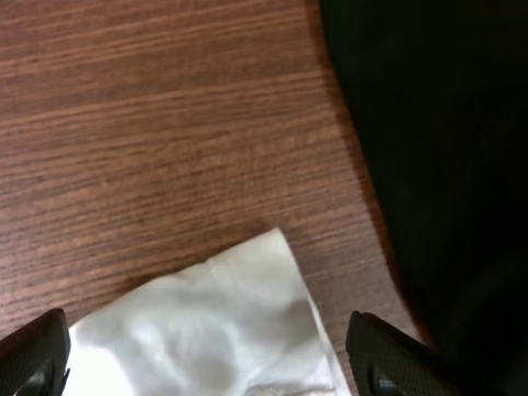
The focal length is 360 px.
shift to point the fingers at the white fabric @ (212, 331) (meters; positive means right and down) = (-0.001, 0.015)
shift to point the fingers at the black garment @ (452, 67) (meters; use signs: + is right and down) = (0.084, -0.061)
jaw tips to the black garment forward along the approach axis (meters) = 0.063
